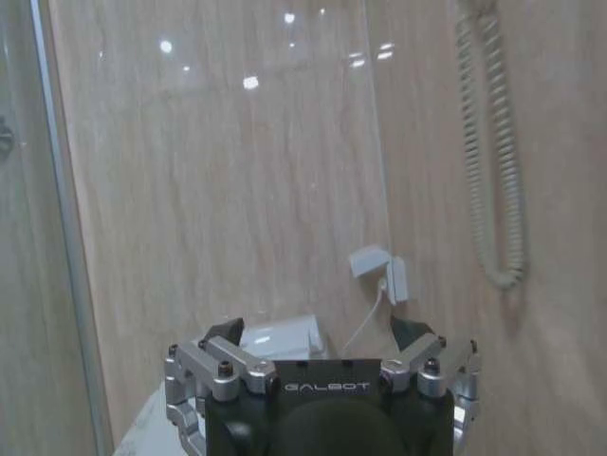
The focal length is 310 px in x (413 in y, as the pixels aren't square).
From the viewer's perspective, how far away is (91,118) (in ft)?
2.694

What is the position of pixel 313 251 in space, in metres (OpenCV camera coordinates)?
(0.021, 0.042, 0.850)

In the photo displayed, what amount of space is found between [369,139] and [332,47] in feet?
0.684

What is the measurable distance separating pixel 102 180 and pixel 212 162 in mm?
302

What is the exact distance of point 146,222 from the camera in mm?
840

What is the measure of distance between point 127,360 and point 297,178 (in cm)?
61.2

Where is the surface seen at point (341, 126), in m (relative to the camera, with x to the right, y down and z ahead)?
(0.097, -0.211, 0.832)

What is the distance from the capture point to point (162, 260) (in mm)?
845

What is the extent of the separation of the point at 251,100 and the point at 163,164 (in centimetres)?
27.3

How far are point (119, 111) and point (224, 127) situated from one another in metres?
0.284

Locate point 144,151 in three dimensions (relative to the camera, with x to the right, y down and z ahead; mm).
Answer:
(-437, -161, 830)

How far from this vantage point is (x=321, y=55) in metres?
0.823

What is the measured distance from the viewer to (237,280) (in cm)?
84.9

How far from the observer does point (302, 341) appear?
0.786m

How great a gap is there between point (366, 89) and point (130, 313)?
31.29 inches

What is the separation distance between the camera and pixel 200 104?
82.5cm

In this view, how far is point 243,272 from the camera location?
33.43 inches

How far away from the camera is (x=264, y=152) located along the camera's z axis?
83.6 centimetres
